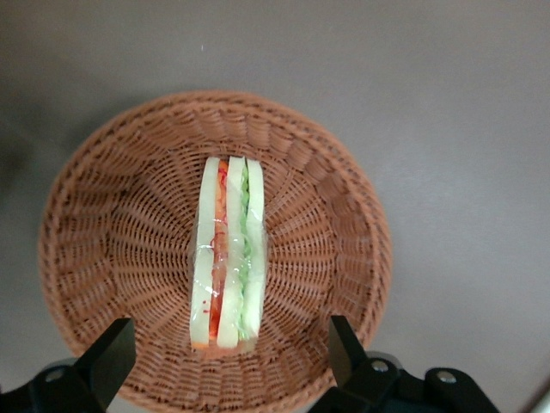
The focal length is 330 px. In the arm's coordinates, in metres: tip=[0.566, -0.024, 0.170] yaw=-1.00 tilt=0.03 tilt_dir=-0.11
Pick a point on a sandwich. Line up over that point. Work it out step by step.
Sandwich: at (229, 253)
Spot straight below the gripper: (257, 270)
Gap right in the image ≈ -0.020 m
Gap up in the image ≈ 0.013 m
Image right, in the arm's axes = (cos(yaw), sin(yaw)) = (cos(-1.00), sin(-1.00)) = (0.540, -0.841)
Image up, in the arm's axes = (-sin(yaw), cos(yaw)) = (0.841, 0.540)
Move = gap right * image right + gap up * image up = -0.020 * (0.540, -0.841) + 0.013 * (0.841, 0.540) = (0.000, 0.024) m
Goal = tip + move = (0.566, -0.024) + (0.000, 0.024) = (0.566, 0.000) m
Length of the move = sqrt(0.000^2 + 0.024^2) = 0.024 m
Lined up to begin with (within 0.02 m)? 0.024 >= 0.02, so no
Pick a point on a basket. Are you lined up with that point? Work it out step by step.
Basket: at (103, 215)
Spot straight below the gripper: (257, 270)
Gap right in the image ≈ -0.143 m
Gap up in the image ≈ 0.030 m
Image right, in the arm's axes = (cos(yaw), sin(yaw)) = (cos(-1.00), sin(-1.00)) = (0.540, -0.841)
Image up, in the arm's axes = (-sin(yaw), cos(yaw)) = (0.841, 0.540)
Move = gap right * image right + gap up * image up = -0.143 * (0.540, -0.841) + 0.030 * (0.841, 0.540) = (-0.052, 0.136) m
Goal = tip + move = (0.566, -0.024) + (-0.052, 0.136) = (0.514, 0.112) m
Length of the move = sqrt((-0.052)^2 + 0.136^2) = 0.146 m
Lined up (within 0.02 m)? 0.146 >= 0.02, so no
